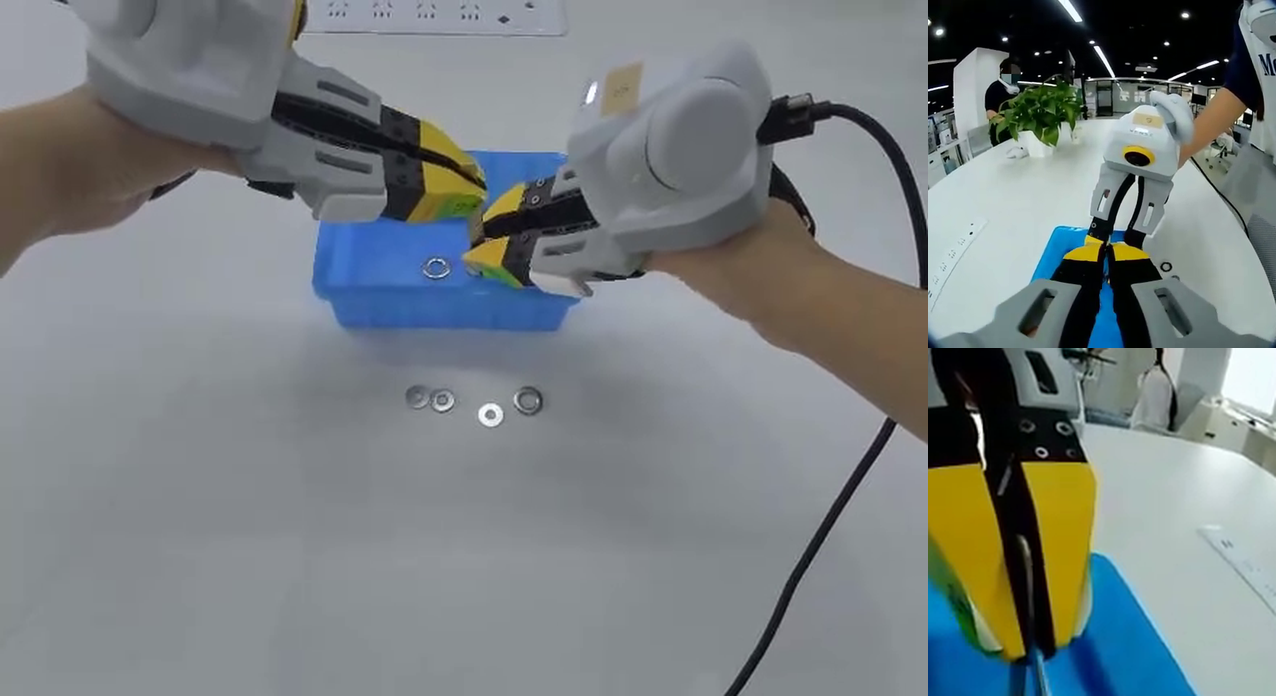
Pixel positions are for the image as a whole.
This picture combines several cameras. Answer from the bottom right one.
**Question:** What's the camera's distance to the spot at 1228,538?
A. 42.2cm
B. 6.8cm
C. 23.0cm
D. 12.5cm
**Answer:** A

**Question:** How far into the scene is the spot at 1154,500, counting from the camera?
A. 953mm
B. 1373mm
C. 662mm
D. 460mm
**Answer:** D

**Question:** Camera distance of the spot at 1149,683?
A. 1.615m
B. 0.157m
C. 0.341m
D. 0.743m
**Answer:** B

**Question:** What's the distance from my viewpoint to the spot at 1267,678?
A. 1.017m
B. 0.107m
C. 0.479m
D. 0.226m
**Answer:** D

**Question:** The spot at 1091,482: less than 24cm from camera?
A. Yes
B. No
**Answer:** A

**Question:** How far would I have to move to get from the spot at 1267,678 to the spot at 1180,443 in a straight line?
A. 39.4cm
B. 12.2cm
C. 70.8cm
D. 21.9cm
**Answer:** C

